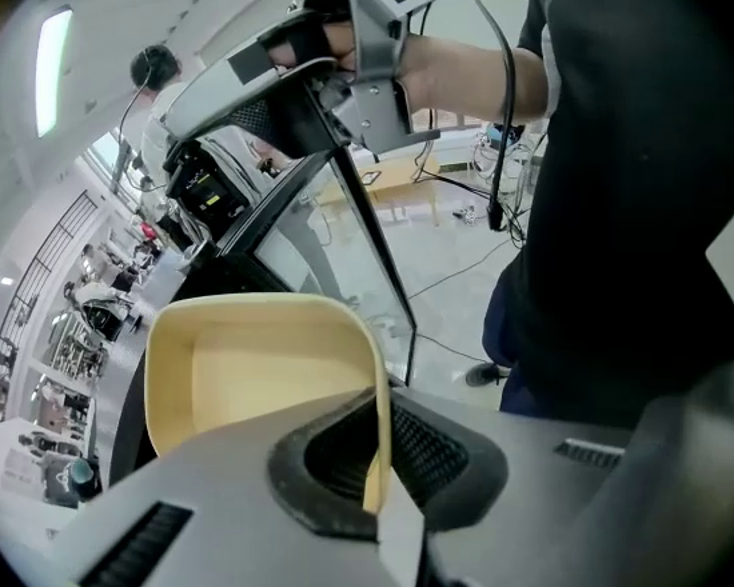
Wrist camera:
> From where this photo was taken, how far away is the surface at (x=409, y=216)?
About 1689 mm.
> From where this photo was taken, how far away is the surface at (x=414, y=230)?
About 1574 mm.
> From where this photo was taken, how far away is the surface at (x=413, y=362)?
About 1041 mm.
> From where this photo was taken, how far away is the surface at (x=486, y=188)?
About 1493 mm.
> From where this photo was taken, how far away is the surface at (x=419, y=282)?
About 1299 mm.
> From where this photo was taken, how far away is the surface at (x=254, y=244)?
About 227 mm.
